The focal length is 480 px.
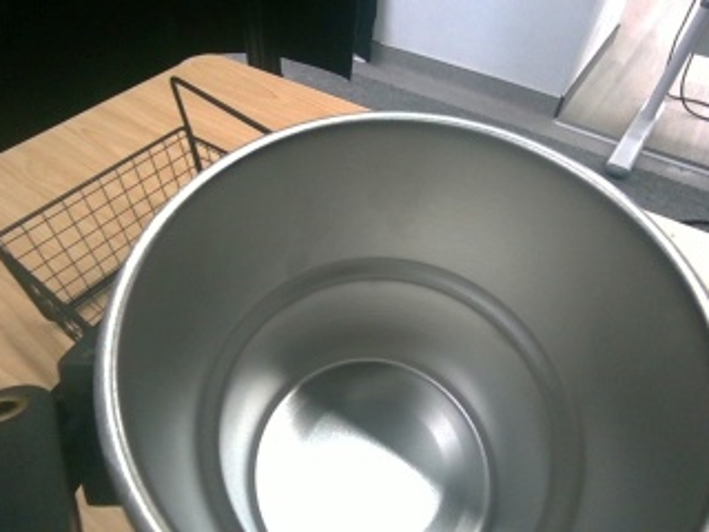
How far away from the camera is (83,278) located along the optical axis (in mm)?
348

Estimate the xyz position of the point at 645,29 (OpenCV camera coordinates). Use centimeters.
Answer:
(136.3, -110.7, 228.0)

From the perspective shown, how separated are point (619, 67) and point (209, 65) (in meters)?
2.003

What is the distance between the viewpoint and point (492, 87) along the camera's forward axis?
6.035 feet

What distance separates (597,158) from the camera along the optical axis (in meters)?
1.665

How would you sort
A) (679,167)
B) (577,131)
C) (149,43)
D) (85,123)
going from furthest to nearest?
(577,131) → (679,167) → (149,43) → (85,123)

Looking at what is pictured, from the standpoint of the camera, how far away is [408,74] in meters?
1.967

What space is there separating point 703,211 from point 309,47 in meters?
1.286

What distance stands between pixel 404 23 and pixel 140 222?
1.774 metres

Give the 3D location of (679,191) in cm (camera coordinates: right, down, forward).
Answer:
(102.1, -23.4, 153.7)

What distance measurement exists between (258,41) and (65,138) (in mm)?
1108

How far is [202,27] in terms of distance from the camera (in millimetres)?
1219

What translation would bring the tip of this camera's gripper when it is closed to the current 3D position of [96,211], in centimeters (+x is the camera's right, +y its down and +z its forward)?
(-22.2, -5.2, 28.4)

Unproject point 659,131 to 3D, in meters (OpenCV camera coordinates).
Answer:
(1.045, -0.461, 1.674)

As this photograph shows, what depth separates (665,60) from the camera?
81.38 inches

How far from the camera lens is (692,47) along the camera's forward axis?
1.499 meters

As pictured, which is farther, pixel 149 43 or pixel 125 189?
pixel 149 43

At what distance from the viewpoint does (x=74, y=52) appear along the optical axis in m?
0.965

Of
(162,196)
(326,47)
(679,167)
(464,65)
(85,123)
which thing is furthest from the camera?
(464,65)

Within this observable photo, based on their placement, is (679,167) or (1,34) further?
(679,167)

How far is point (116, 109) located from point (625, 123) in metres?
1.759

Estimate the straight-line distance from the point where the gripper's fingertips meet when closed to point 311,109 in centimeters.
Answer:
44.6

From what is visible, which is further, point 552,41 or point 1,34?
point 552,41

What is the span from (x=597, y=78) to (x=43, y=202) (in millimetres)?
2095

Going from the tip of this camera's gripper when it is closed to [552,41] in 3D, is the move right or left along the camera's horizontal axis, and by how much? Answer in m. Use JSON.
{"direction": "right", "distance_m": 0.667}

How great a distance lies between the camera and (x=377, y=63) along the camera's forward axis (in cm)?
201.5
